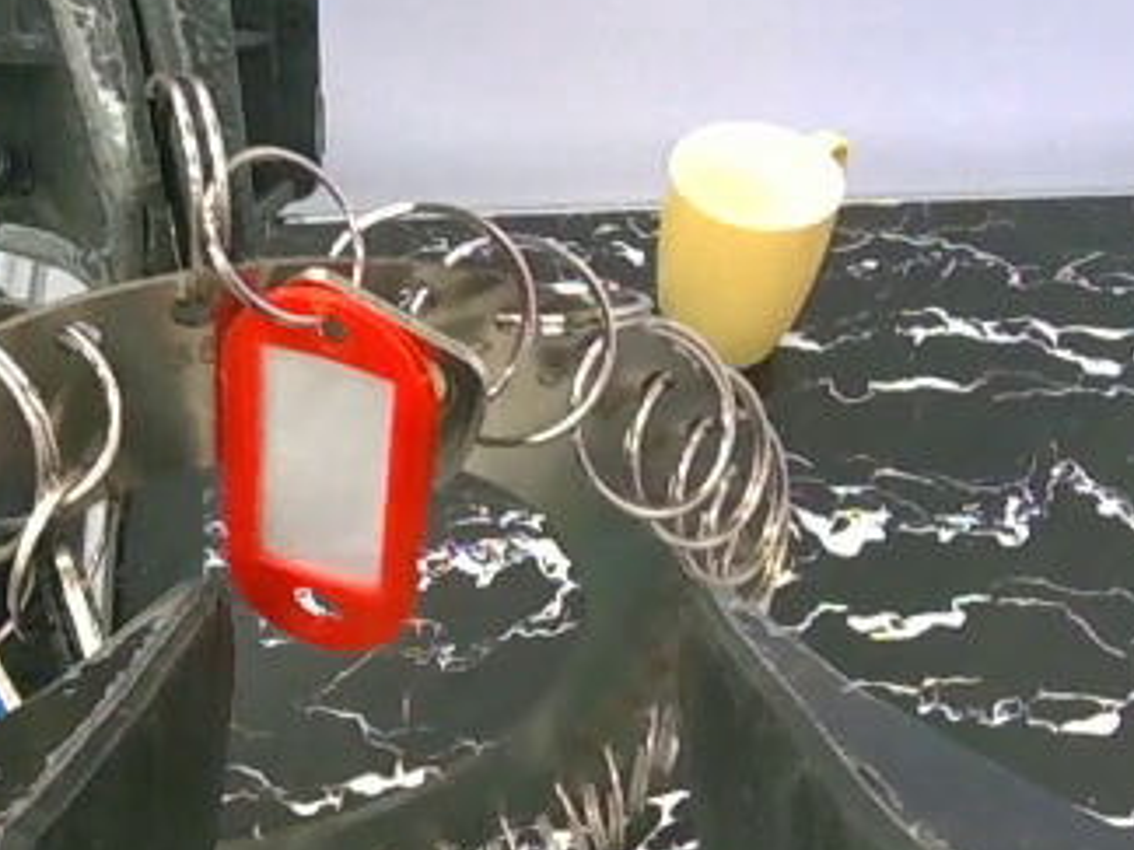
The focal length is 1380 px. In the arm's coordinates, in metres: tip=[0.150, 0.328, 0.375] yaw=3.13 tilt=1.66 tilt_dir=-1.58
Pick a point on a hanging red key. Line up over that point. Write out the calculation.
Hanging red key: pixel (316, 456)
Where the gripper would land: (452, 612)
Error right in the picture ≈ -0.015 m
Error up in the picture ≈ 0.001 m
Picture right, in the arm's axes = (cos(yaw), sin(yaw)) = (cos(3.13), sin(3.13)) = (-1.000, 0.012)
Picture up, in the arm's axes = (-sin(yaw), cos(yaw)) = (-0.012, -1.000)
Move = error right · picture right + error up · picture up = -0.015 · (-1.000, 0.012) + 0.001 · (-0.012, -1.000) = (0.015, -0.001) m
Target = tip + move = (0.150, 0.328) + (0.015, -0.001) = (0.165, 0.327) m
Length of the move = √(0.015² + (-0.001)²) = 0.015 m
Lined up already (within 0.02 m)? 0.015 < 0.02, so yes
